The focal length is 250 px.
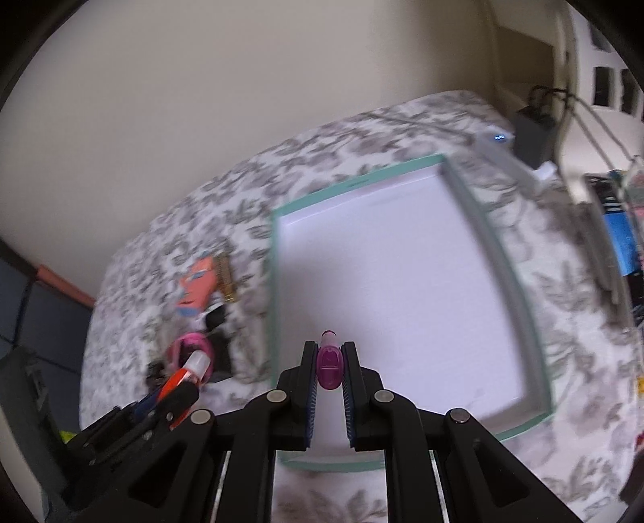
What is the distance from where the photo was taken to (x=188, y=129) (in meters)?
0.411

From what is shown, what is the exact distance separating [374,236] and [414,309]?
9.5 cm

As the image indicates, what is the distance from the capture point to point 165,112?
361 mm

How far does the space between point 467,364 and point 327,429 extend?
0.134 metres

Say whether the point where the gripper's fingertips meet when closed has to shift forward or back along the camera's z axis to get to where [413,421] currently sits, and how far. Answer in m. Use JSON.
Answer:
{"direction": "back", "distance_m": 0.066}

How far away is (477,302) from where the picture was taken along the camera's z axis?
0.630ft

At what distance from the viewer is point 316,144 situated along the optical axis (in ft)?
1.310

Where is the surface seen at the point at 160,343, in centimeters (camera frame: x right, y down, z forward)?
(-28.4, 10.2, 34.7)

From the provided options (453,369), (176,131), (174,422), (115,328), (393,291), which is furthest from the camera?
(115,328)

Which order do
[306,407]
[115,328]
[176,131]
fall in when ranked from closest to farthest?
[306,407] < [176,131] < [115,328]

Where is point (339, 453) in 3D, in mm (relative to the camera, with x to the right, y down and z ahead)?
(12, 151, 183)

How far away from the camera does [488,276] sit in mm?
196

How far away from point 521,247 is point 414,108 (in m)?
0.329

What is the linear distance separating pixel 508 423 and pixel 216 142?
0.662 metres

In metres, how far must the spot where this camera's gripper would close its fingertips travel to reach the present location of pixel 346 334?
0.103

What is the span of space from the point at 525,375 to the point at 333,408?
6.82 inches

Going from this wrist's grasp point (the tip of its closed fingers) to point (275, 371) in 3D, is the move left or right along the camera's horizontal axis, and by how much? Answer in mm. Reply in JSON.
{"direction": "left", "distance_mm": 49}

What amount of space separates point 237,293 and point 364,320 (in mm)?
176

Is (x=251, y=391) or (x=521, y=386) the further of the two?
(x=251, y=391)

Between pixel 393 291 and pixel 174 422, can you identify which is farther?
pixel 393 291

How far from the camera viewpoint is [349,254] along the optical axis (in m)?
0.268

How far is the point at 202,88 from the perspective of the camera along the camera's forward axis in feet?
1.106

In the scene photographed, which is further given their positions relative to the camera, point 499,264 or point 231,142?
point 231,142

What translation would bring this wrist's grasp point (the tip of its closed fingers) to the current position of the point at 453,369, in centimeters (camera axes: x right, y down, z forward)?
(10.4, 3.5, 4.9)

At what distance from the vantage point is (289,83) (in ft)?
1.175

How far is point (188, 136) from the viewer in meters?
0.426

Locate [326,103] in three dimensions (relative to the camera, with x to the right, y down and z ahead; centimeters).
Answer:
(0.0, -35.7, 39.6)
